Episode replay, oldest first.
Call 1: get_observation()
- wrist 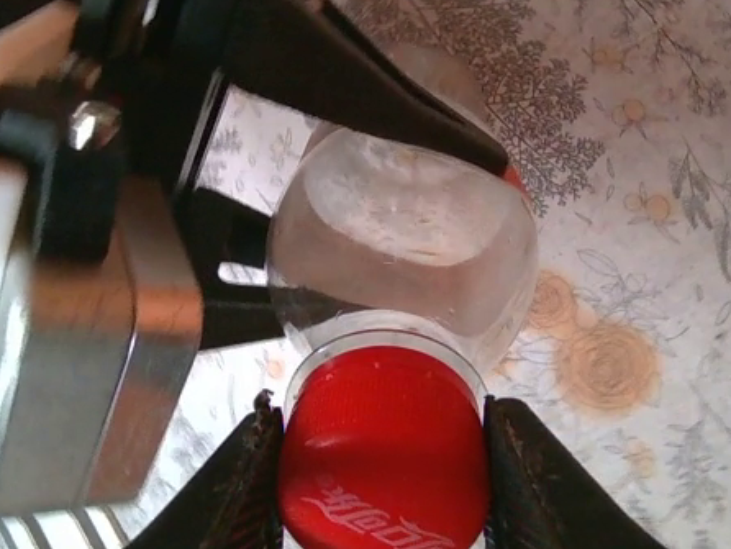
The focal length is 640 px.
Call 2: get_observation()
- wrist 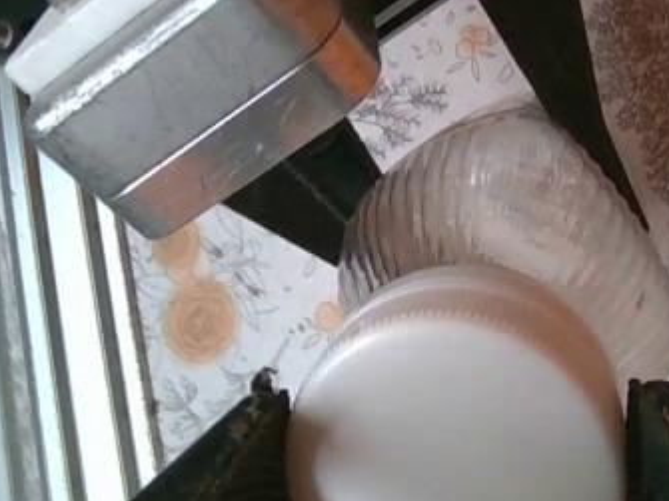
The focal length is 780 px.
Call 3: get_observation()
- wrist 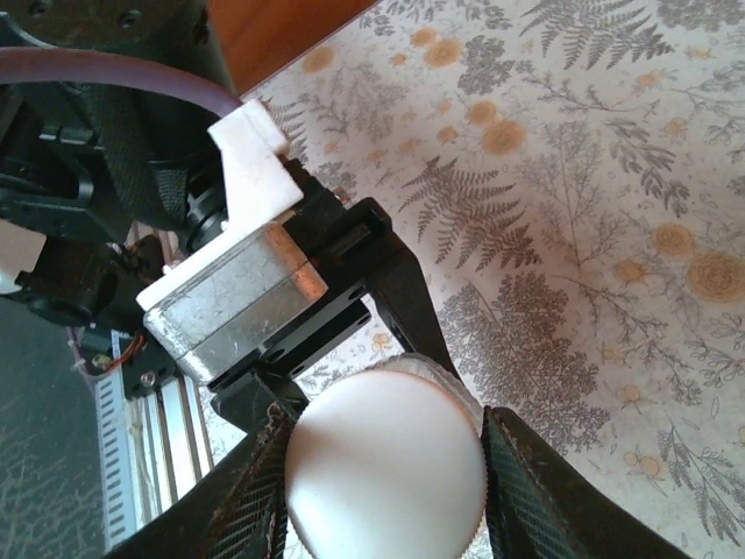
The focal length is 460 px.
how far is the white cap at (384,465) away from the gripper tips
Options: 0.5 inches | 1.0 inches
0.5 inches
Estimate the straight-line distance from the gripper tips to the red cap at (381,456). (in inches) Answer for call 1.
0.5 inches.
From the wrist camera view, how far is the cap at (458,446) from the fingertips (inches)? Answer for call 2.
0.5 inches.
